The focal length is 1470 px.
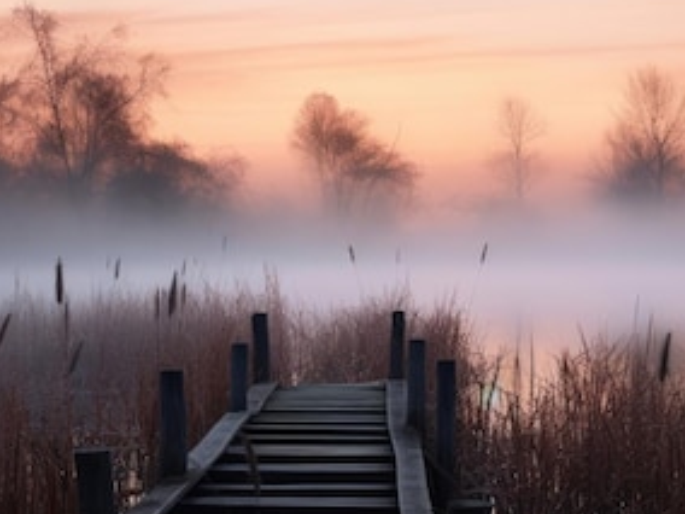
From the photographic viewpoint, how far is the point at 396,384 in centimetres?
1134

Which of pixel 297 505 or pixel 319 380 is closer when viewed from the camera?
pixel 297 505

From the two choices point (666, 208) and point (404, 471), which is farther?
point (666, 208)

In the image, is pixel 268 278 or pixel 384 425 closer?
pixel 384 425

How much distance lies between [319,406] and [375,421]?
0.66 m

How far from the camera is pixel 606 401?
9.04m

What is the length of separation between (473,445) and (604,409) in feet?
5.60

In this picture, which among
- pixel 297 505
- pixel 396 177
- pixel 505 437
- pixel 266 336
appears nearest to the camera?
pixel 297 505

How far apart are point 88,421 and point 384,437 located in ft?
10.8

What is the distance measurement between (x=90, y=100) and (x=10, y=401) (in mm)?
30176

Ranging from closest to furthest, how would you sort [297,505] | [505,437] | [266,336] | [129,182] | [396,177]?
[297,505] < [505,437] < [266,336] < [129,182] < [396,177]

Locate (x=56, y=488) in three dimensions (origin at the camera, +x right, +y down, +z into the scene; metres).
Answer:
(-1.29, 1.05, 6.67)

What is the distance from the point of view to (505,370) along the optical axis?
16923 millimetres

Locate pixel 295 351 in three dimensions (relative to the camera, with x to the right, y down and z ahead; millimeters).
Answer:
(-480, 961, 15046)

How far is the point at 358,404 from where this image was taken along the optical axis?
35.5ft

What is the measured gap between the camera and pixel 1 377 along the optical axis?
519 inches

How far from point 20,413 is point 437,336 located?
262 inches

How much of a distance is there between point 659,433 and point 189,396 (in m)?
3.55

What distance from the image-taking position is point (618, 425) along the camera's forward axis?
8.29 m

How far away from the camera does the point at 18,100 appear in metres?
37.2

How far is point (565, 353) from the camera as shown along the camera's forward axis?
29.9ft

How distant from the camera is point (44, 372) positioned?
16027 mm

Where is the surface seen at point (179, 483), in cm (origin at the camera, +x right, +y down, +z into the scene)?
(-83, 116, 754)
